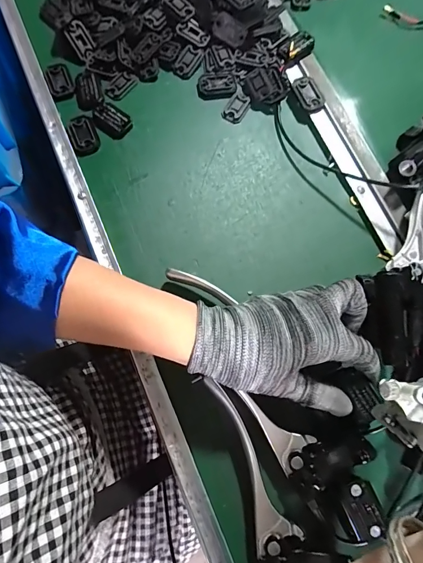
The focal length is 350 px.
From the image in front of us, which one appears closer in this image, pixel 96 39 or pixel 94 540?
pixel 94 540

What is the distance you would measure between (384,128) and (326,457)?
0.403 m

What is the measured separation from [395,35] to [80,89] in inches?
14.90

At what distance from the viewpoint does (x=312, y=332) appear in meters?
0.252

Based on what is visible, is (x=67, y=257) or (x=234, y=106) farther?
(x=234, y=106)

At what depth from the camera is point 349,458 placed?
0.281m

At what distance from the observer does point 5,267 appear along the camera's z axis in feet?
0.798

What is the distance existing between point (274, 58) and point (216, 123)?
4.01 inches

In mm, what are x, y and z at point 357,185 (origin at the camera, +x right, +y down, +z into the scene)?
(148, -96, 373)

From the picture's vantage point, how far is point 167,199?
36.7 cm

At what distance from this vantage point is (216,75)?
0.408 m

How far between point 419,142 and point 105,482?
447mm

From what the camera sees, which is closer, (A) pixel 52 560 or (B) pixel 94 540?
(A) pixel 52 560

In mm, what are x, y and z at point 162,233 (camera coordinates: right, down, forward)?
(-50, -47, 358)

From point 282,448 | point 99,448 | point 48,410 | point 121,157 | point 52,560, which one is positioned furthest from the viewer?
point 121,157

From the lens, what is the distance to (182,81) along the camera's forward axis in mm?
407

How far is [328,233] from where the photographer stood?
36.9 centimetres

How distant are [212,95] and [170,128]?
2.43 inches

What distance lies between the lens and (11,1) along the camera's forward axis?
1.403 ft

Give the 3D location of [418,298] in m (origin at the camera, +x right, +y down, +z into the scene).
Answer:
(0.180, 0.016, 0.317)

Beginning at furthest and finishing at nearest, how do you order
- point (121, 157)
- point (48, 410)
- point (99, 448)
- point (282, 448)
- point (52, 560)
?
point (121, 157) → point (99, 448) → point (282, 448) → point (48, 410) → point (52, 560)

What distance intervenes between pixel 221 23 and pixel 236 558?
0.520 metres

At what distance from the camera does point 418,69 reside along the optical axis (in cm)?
45.5
